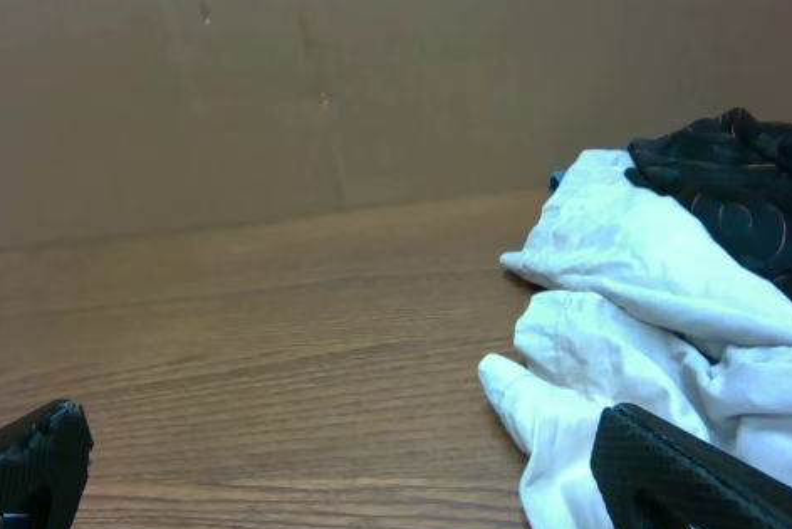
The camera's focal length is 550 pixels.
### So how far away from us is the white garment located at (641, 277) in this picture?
12.8 inches.

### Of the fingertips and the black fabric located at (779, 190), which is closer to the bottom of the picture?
The fingertips.

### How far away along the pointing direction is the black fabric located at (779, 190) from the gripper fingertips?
11.7 inches.

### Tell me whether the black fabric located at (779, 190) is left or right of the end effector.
Right.

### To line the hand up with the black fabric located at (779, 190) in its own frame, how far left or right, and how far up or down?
Right: 12.4 inches / down: 2.5 inches.

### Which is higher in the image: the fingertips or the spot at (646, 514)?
The fingertips.

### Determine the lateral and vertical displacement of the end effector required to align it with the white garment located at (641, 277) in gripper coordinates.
Right: 7.1 inches / down: 3.5 inches.

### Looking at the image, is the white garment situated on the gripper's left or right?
Right.

